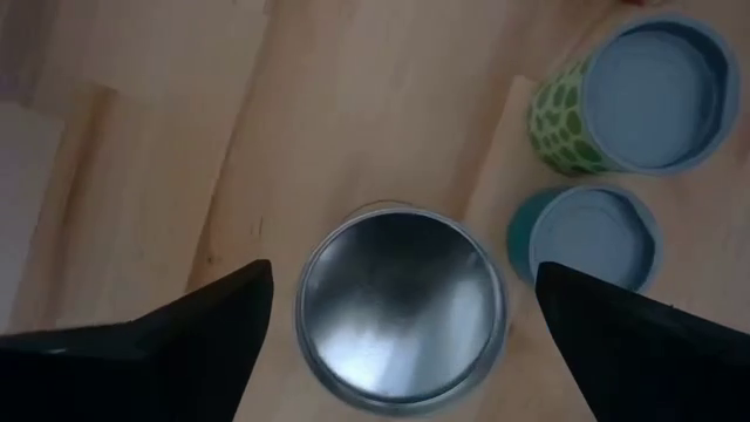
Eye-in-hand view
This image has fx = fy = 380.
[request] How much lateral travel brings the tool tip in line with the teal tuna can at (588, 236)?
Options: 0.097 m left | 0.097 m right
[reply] 0.097 m right
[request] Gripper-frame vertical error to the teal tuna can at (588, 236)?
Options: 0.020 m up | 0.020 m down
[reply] 0.020 m down
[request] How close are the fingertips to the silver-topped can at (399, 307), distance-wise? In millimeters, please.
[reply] 13 mm.
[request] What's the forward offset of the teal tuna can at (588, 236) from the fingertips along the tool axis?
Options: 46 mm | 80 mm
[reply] 80 mm
